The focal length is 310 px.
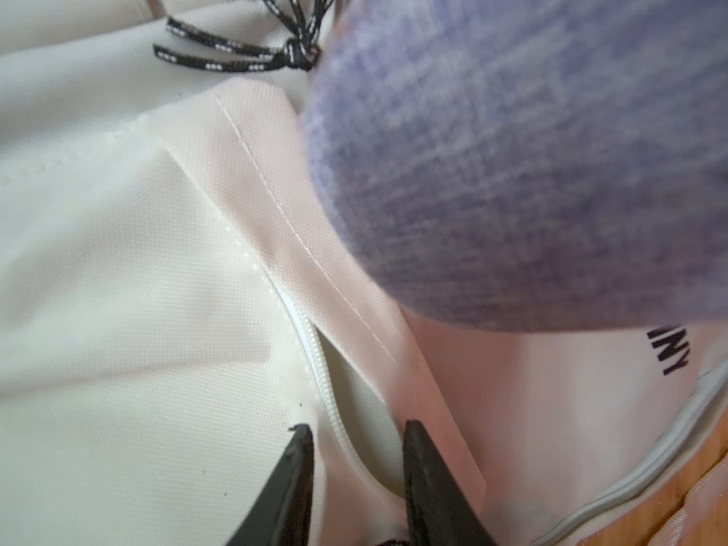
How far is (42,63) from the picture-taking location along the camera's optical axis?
76 millimetres

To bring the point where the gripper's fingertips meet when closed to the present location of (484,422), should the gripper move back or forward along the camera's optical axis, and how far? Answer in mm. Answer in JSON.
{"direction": "forward", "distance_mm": 51}

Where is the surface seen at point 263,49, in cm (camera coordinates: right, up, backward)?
(-3.2, 6.6, -9.5)

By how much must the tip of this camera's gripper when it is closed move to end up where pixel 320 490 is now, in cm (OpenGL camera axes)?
(-1.5, -2.5, -1.5)

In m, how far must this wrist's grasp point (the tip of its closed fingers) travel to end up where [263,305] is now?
0.051

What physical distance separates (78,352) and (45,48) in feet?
0.244

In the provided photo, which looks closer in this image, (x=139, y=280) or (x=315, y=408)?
(x=139, y=280)

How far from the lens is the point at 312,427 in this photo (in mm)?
109

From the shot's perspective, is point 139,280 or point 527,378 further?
point 527,378

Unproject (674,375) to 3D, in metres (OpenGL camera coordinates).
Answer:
(0.161, -0.049, -0.161)

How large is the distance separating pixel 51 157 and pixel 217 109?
4.5 cm

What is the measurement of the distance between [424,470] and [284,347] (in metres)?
0.056

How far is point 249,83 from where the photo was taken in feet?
0.304

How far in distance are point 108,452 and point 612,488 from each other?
0.229 metres

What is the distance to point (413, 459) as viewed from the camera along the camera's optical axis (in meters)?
0.084

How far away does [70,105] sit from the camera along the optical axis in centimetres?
8.0

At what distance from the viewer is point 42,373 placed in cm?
8.2

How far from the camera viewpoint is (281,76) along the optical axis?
99 millimetres

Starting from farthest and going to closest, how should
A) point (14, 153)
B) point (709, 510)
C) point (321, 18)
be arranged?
point (709, 510) > point (321, 18) > point (14, 153)

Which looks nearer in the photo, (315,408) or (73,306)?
(73,306)

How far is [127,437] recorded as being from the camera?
0.093m

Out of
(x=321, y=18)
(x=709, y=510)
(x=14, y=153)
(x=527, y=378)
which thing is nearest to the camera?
(x=14, y=153)

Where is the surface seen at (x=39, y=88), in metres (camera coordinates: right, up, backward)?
(-0.083, 0.044, -0.076)

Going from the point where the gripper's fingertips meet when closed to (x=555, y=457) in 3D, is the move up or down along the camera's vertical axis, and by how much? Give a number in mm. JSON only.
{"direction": "down", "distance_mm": 39}

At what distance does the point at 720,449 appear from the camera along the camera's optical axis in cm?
26.5
